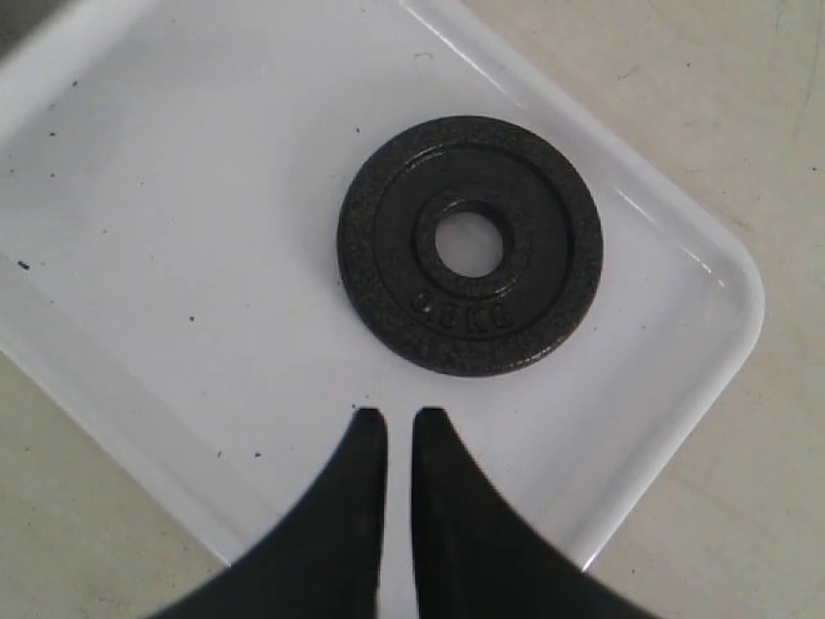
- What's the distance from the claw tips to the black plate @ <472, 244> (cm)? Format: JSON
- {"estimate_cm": 12.0}
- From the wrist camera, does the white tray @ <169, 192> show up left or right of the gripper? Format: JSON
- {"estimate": "left"}
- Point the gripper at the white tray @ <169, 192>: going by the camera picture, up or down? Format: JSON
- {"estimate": "up"}
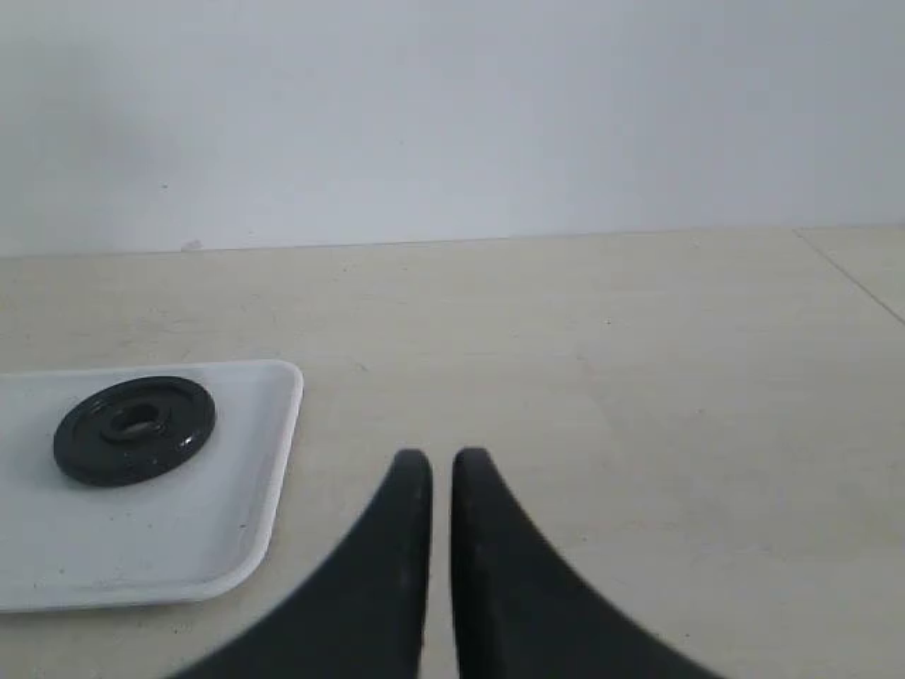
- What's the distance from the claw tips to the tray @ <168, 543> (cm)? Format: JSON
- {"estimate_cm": 29.5}
